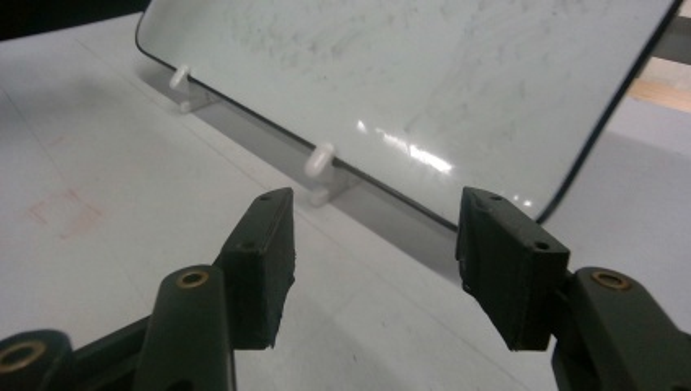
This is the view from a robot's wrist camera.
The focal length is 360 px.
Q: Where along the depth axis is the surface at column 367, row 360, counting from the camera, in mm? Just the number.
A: 154
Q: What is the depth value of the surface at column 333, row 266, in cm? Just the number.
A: 19.0
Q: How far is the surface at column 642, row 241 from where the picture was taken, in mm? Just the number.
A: 198
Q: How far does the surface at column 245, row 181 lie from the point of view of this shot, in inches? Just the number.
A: 9.5
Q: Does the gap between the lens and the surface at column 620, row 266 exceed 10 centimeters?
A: Yes.
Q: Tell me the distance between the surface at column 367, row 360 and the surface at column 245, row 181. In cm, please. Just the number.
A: 14.2
